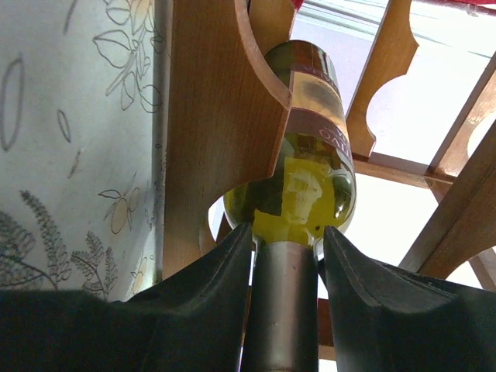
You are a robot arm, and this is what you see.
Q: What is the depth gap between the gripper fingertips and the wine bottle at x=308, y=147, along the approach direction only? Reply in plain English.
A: Along the gripper's pointing direction, the wine bottle at x=308, y=147 lies ahead of the fingertips by 4.0 centimeters.
